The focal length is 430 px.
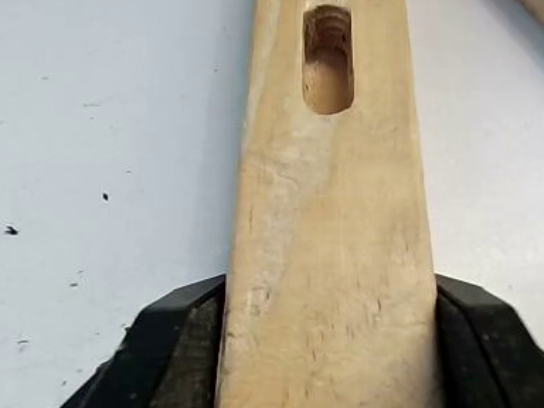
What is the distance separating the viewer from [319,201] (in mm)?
86

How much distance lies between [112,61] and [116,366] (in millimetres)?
109

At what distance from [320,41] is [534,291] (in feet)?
0.282

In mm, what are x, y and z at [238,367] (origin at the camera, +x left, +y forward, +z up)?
(6, 73, -28)

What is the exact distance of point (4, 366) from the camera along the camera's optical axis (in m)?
0.101

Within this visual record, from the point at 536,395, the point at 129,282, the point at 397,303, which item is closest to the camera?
the point at 536,395

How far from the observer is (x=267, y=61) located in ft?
0.343

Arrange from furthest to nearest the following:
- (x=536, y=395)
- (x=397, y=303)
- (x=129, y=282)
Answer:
(x=129, y=282) → (x=397, y=303) → (x=536, y=395)

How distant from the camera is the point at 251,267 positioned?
80mm

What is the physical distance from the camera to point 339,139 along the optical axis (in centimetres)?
9.3

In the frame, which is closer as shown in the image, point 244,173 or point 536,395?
point 536,395

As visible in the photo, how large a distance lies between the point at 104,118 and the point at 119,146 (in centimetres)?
1.1

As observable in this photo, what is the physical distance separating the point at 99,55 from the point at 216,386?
11.4 cm

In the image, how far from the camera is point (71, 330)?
0.105 metres

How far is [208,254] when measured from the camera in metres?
0.113

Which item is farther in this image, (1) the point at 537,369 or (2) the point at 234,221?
(2) the point at 234,221

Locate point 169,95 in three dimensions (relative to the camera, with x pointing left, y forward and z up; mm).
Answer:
(30, 138, 32)

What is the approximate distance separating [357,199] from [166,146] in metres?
0.066

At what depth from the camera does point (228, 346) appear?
2.94 inches

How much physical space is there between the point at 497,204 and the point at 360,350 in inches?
2.53

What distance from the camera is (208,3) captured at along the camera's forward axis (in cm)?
15.6

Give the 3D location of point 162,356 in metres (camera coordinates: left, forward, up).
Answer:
(0.016, 0.062, -0.022)

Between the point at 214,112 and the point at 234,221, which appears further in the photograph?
the point at 214,112
